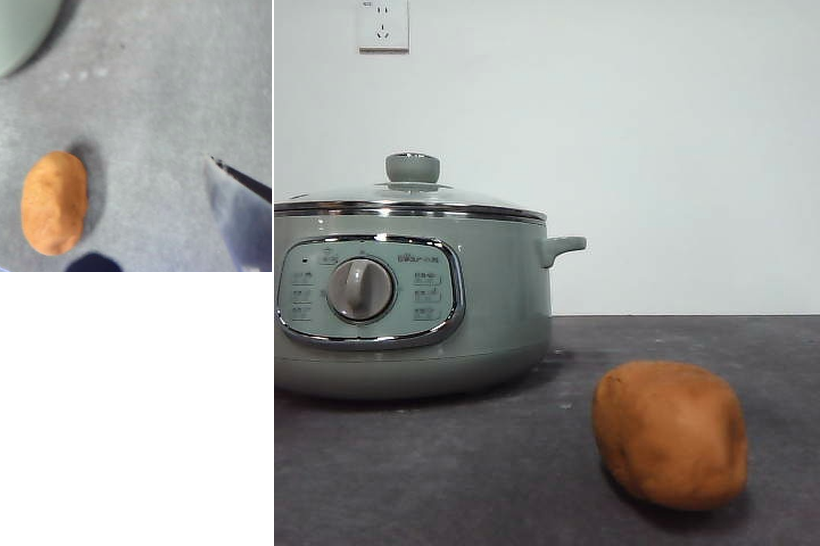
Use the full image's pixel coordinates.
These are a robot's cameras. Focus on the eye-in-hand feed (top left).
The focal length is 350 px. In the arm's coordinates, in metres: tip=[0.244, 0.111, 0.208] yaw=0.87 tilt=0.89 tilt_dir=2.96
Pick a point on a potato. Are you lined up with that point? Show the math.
Potato: at (54, 202)
Spot straight below the gripper: (213, 203)
Offset right in the picture ≈ -0.127 m
Offset up in the picture ≈ 0.000 m
Picture right, in the arm's axes = (cos(yaw), sin(yaw)) = (cos(0.87), sin(0.87)) = (0.645, 0.764)
Picture up, in the arm's axes = (-sin(yaw), cos(yaw)) = (-0.764, 0.645)
Move = offset right × picture right + offset up × picture up = -0.127 × (0.645, 0.764) + 0.000 × (-0.764, 0.645) = (-0.082, -0.097) m
Target = tip + move = (0.244, 0.111) + (-0.082, -0.097) = (0.162, 0.014) m
Length of the move = √((-0.082)² + (-0.097)²) = 0.127 m
Lined up (within 0.02 m)? 0.127 ≥ 0.02, so no
